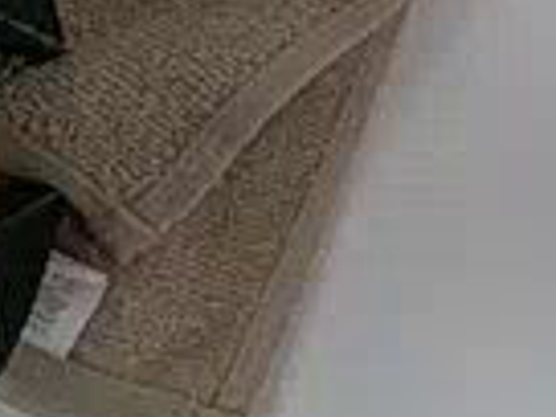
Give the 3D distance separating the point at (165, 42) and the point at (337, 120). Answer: 50 mm
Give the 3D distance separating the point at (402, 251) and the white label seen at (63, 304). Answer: 85 mm
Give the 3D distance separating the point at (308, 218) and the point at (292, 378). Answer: 39 mm
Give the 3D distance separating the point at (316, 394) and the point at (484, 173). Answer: 74 mm
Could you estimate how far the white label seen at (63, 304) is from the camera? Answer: 208 mm
